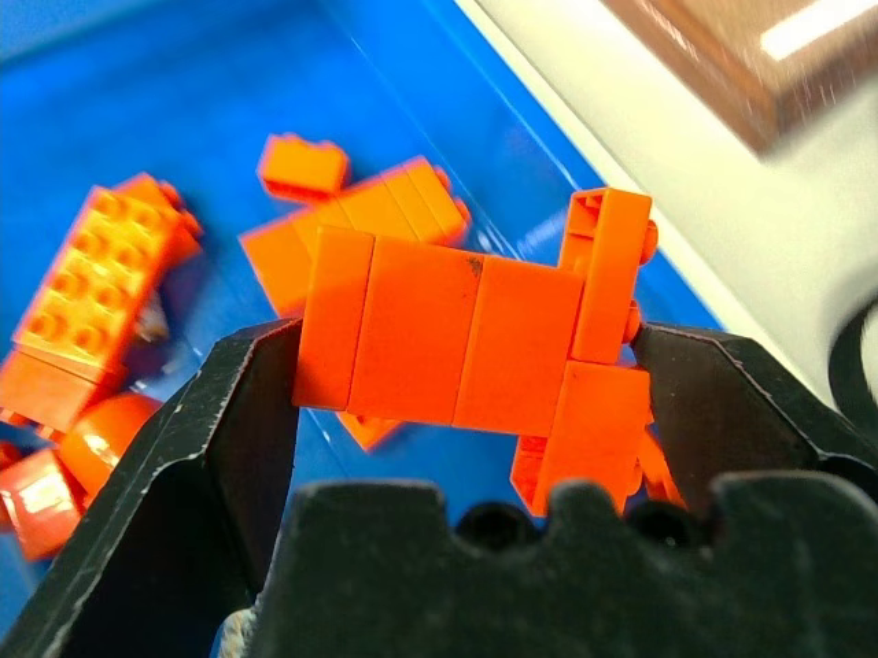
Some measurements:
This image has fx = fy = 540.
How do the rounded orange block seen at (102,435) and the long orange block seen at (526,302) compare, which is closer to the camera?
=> the long orange block
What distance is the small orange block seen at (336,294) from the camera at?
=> about 93 mm
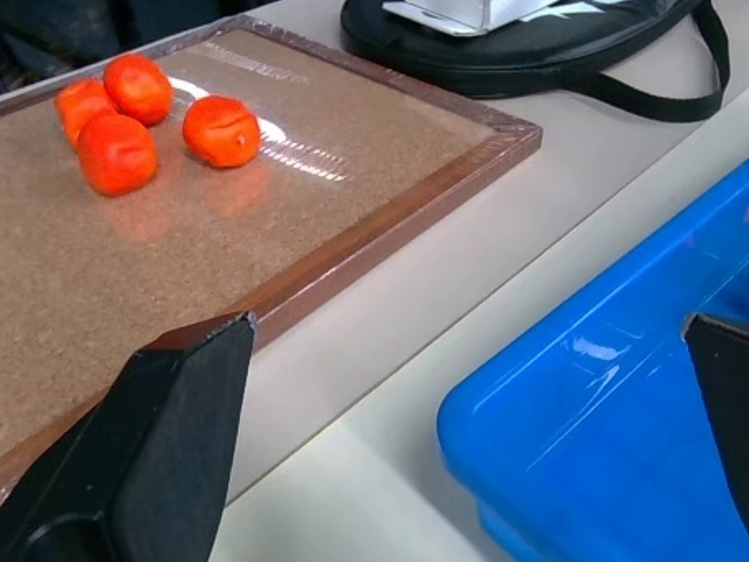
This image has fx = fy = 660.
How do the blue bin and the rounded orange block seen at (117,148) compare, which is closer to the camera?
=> the blue bin
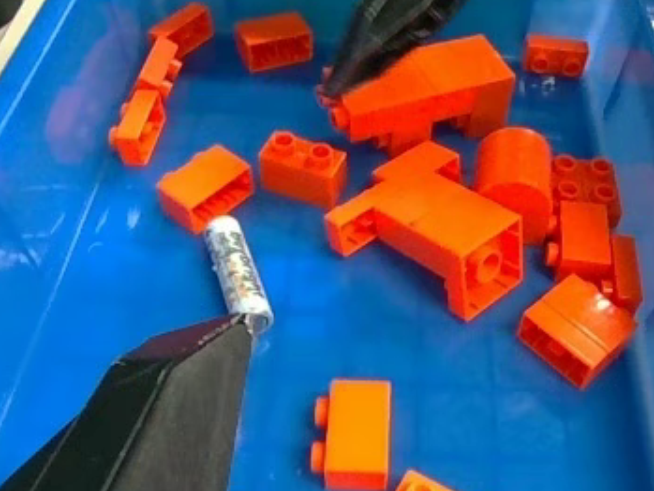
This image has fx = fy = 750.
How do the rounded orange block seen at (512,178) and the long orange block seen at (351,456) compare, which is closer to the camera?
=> the long orange block
